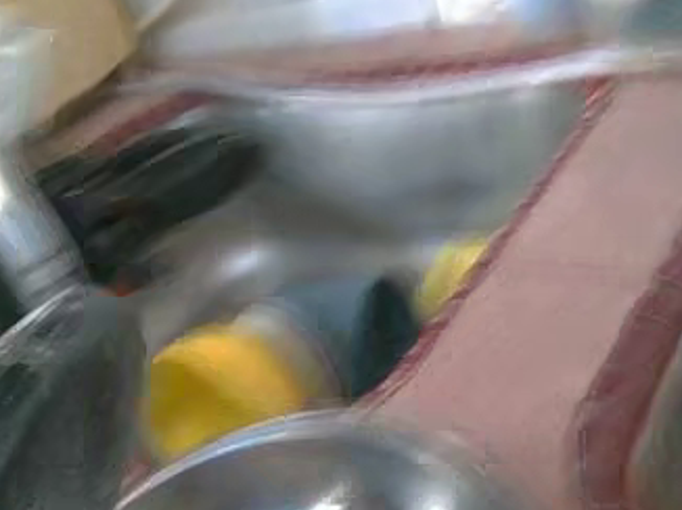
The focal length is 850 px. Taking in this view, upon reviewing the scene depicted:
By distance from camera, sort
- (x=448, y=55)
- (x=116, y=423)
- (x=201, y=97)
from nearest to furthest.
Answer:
(x=116, y=423) < (x=448, y=55) < (x=201, y=97)

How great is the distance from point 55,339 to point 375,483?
0.497ft

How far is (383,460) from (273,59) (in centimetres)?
50.2

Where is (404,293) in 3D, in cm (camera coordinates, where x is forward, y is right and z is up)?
(53.0, 4.0, -2.5)

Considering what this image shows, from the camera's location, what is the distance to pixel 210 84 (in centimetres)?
65.9

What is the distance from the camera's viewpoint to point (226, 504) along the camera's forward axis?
0.776 ft

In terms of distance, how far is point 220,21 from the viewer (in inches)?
28.34

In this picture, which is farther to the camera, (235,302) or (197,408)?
(235,302)

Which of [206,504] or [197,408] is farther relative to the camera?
[197,408]

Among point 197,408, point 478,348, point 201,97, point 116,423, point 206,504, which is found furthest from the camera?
point 201,97

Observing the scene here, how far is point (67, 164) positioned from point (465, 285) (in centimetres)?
15.3

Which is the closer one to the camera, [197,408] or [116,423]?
[116,423]

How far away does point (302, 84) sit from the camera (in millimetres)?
601

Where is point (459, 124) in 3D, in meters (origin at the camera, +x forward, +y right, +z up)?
(0.522, 0.073, 0.080)

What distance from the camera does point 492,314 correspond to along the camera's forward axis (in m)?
0.299

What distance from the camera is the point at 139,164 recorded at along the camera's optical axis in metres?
0.322

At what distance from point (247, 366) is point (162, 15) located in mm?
412

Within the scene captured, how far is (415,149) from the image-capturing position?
55.7 centimetres

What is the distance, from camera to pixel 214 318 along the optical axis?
682 millimetres

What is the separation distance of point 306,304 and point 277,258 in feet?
0.599

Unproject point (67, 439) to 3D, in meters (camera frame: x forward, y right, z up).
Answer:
(0.077, -0.025, -0.017)

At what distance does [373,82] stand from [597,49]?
0.545 ft

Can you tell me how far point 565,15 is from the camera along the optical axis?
0.474m
